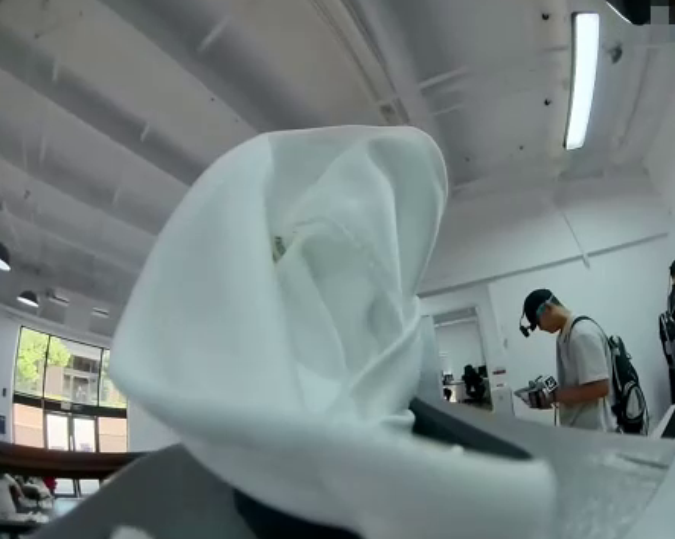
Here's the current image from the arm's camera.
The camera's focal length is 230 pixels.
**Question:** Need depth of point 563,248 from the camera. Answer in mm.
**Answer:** Point 563,248 sits about 1762 millimetres away.

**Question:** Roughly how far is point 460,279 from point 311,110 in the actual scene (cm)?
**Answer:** Around 247.6 centimetres, point to point.

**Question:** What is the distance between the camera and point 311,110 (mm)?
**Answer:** 2164 millimetres, roughly.

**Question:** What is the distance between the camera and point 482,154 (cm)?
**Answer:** It's about 223.6 centimetres away.

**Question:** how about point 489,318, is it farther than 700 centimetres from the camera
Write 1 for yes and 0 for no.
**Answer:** 0

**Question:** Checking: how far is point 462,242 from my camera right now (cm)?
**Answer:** 254.2 centimetres from the camera.

